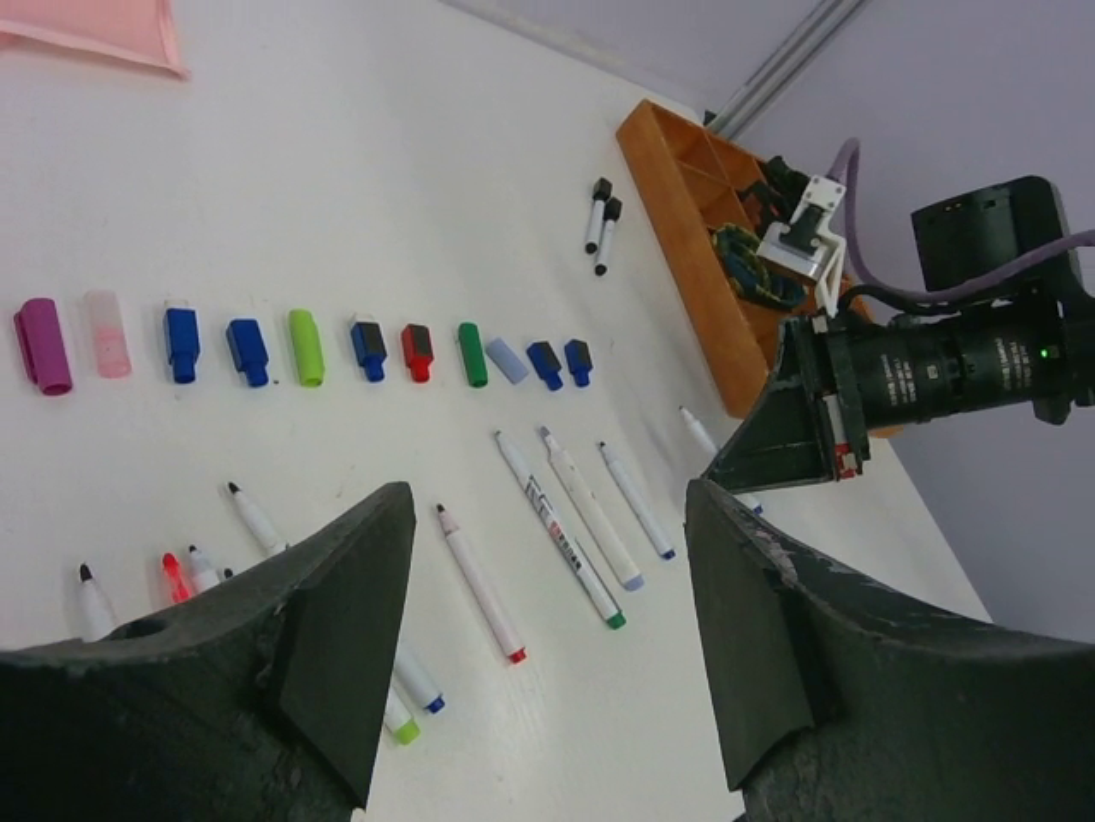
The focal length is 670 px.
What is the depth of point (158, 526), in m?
0.266
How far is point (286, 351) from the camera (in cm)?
34.1
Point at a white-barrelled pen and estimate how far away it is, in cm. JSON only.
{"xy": [579, 492], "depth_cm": 39.9}
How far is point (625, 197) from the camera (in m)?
0.645
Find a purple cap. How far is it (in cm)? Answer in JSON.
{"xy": [36, 321], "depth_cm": 27.1}
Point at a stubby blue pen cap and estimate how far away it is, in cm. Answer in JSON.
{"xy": [245, 334], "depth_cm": 32.1}
